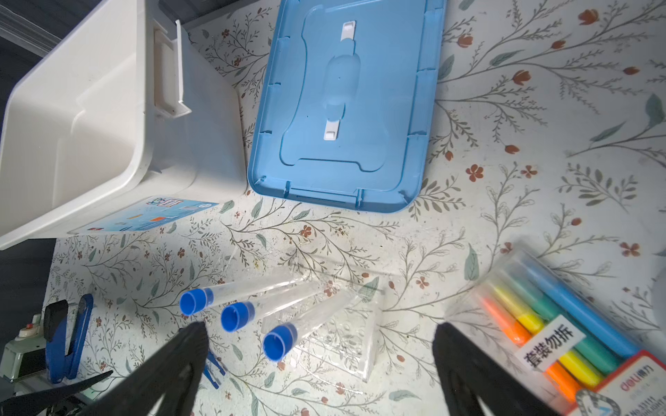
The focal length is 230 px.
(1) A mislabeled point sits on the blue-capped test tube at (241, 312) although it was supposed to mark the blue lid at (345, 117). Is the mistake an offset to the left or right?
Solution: left
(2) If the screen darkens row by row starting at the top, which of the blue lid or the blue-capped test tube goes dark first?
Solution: the blue lid
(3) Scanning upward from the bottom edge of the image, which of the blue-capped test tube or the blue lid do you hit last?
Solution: the blue lid
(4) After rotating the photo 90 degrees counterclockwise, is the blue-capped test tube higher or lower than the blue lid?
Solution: lower
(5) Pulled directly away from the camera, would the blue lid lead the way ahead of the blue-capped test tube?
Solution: yes
